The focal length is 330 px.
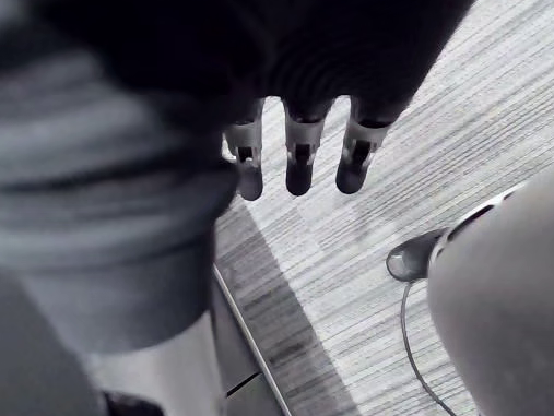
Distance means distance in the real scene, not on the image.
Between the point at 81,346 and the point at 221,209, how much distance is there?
1.51 inches

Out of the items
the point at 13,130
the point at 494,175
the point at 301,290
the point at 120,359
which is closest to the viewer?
the point at 13,130

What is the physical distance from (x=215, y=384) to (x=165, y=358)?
0.022 metres

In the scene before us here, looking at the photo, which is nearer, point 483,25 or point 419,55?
point 419,55

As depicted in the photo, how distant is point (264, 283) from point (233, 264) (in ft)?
0.248

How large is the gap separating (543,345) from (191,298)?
0.343 feet

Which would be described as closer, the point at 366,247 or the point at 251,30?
the point at 251,30

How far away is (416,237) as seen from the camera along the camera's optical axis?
0.520 meters

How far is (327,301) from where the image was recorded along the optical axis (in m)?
0.569

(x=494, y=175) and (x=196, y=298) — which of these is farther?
(x=494, y=175)

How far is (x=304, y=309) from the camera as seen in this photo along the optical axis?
1.911 ft

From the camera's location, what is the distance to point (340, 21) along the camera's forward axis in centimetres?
7.1

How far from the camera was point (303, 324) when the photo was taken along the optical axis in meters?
0.581

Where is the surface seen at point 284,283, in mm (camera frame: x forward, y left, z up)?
(601, -15, -139)

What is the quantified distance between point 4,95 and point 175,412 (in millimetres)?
68

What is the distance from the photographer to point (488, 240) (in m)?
0.122

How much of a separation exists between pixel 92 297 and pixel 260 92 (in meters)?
0.053

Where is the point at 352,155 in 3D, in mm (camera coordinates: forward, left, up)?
(181, -41, 29)

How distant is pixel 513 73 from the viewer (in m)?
0.498

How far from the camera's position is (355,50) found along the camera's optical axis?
8.0cm

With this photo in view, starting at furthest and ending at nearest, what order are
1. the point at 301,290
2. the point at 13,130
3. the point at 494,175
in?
the point at 301,290
the point at 494,175
the point at 13,130

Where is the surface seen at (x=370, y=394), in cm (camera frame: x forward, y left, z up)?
(52.7, -15.7, -31.2)

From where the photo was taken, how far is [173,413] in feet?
0.239
